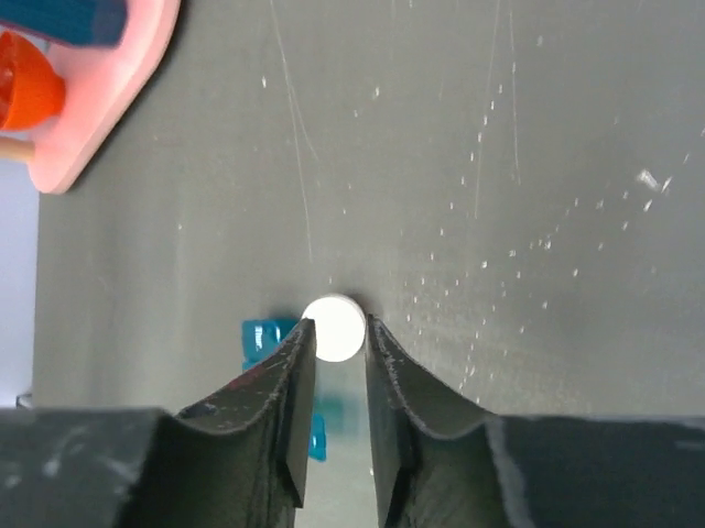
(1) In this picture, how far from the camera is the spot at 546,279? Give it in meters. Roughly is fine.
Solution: Roughly 0.21 m from the viewpoint.
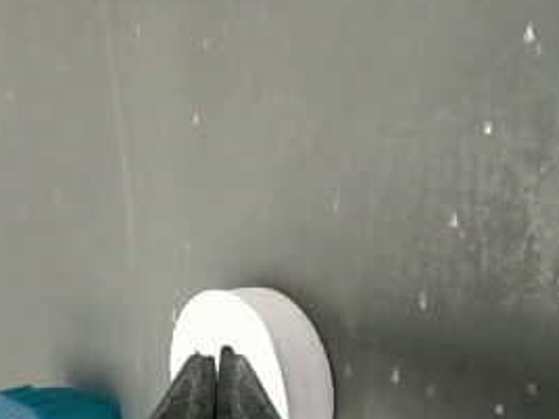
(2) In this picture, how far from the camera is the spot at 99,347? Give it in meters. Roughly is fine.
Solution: Roughly 0.23 m from the viewpoint.
